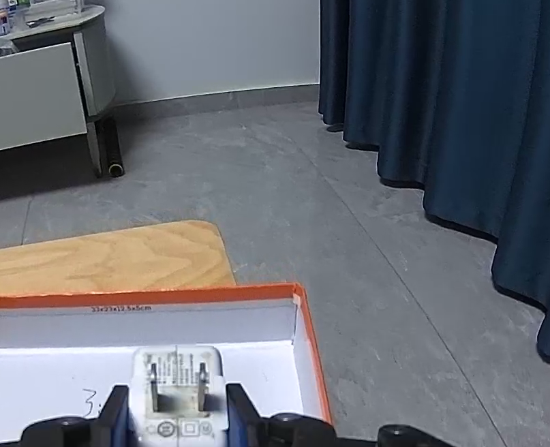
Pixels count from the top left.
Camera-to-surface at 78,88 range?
1058 mm.
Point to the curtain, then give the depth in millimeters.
511,36, 833 mm
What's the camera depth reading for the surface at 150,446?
106 mm.
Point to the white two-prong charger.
179,411
